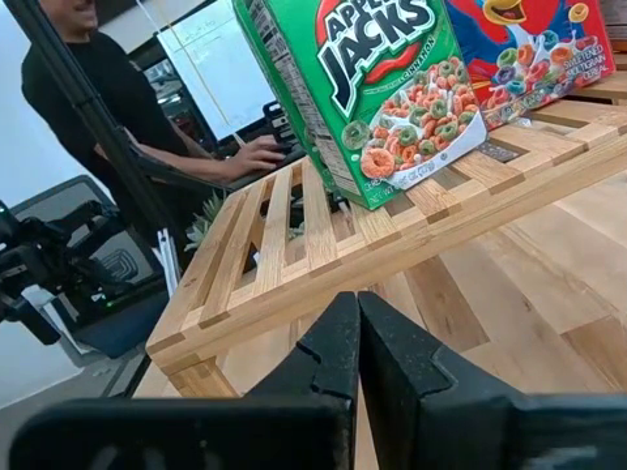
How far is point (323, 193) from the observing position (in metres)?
0.28

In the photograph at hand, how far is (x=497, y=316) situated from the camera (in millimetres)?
357

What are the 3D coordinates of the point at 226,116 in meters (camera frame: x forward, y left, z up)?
(3.526, 0.716, 0.976)

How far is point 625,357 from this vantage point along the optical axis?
270 millimetres

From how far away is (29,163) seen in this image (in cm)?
263.2

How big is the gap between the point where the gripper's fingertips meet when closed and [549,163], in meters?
0.11

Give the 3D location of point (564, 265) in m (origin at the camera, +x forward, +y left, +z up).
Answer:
(0.372, -0.222, -0.027)

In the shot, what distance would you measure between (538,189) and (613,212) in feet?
1.00

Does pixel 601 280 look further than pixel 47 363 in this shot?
No

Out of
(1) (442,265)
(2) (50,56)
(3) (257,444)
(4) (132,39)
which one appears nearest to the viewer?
(3) (257,444)

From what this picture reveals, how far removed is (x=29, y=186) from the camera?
2.65 metres

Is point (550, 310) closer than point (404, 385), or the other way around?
point (404, 385)

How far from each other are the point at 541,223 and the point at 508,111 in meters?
0.26

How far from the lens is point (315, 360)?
2.71 inches

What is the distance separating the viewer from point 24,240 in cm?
78.2

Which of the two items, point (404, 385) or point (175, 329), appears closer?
point (404, 385)

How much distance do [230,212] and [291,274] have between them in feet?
0.59

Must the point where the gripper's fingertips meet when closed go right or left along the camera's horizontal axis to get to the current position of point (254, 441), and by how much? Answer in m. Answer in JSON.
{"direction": "left", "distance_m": 0.017}

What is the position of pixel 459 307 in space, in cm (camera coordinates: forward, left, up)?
(39.0, -13.4, -6.6)

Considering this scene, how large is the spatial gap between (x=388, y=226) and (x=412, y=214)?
11 millimetres

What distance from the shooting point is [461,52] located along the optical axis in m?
0.21

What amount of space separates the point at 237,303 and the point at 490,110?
0.16m

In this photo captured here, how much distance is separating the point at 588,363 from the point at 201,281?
0.25 metres

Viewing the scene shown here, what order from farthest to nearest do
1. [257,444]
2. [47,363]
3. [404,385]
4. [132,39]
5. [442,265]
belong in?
[132,39]
[47,363]
[442,265]
[404,385]
[257,444]

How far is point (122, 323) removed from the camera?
87.0 centimetres

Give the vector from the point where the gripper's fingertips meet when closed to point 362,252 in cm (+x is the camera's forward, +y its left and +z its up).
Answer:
(7.1, -0.9, 1.2)

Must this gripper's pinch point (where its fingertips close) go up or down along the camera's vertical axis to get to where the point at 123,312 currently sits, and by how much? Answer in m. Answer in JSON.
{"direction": "down", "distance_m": 0.138}
